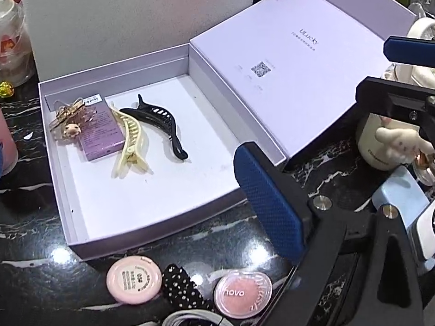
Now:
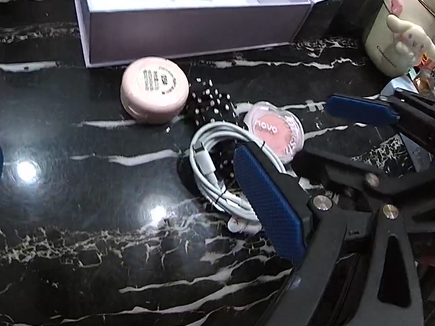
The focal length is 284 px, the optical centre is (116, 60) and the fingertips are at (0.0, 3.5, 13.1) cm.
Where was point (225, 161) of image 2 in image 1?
out of view
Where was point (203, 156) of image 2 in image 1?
out of view
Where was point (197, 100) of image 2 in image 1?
[168, 288]
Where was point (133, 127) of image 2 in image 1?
[120, 308]
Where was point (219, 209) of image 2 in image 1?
out of view
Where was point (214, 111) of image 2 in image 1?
[181, 298]
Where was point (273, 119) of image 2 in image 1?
[242, 283]
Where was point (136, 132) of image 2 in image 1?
[123, 310]
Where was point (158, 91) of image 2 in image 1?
[135, 289]
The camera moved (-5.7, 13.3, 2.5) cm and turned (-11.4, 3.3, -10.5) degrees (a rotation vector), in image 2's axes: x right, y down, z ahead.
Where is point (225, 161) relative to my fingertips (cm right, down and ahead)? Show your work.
Match in image 1: out of view, so can't triangulate
Estimated depth ≈ 17.0 cm
Right of the camera ≈ 7.2 cm
Down from the camera ≈ 6.7 cm
From the fingertips = (right, down, depth) − fingertips = (7.2, 6.7, 17.0) − (0.0, 3.5, 13.1) = (7.2, 3.2, 3.9) cm
Between the fingers? no
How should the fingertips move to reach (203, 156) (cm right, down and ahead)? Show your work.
Match in image 1: out of view, so can't triangulate
Estimated depth ≈ 16.2 cm
Right of the camera ≈ 5.4 cm
Down from the camera ≈ 5.9 cm
From the fingertips = (right, down, depth) − fingertips = (5.4, 5.9, 16.2) − (0.0, 3.5, 13.1) = (5.4, 2.4, 3.1) cm
Between the fingers? no
